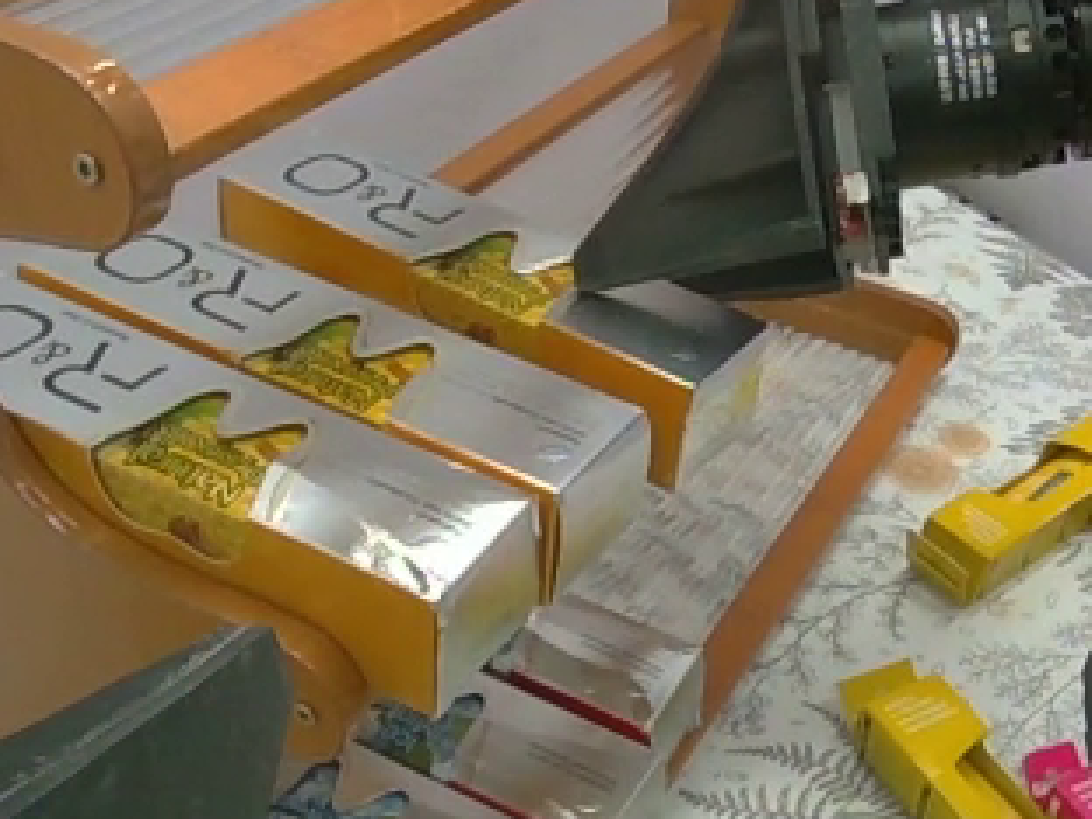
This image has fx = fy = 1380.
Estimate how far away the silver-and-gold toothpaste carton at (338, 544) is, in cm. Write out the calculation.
Real span ~ 14.4 cm
Edges: (3, 399), (519, 623)
Span in the image = sqrt((519 - 3)**2 + (623 - 399)**2) = 563 px
Distance from the camera = focal length * real span / span in the image = 1380 * 14.4 / 563 = 35.3 cm
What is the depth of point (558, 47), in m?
0.711
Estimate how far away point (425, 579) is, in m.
0.318
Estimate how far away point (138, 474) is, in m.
0.337
